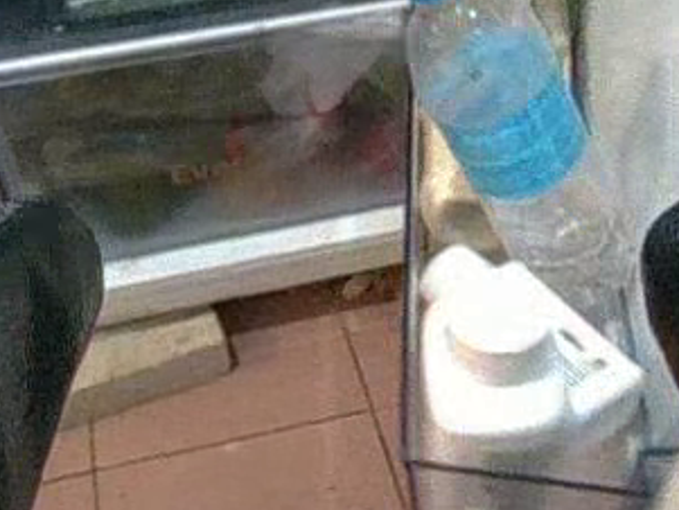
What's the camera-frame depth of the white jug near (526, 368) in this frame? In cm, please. 36.1 cm
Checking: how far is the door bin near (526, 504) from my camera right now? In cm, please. 39.9 cm
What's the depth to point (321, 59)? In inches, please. 32.1 in
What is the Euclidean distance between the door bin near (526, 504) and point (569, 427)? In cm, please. 4.9 cm
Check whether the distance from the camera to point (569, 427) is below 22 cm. No
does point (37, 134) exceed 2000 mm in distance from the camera No
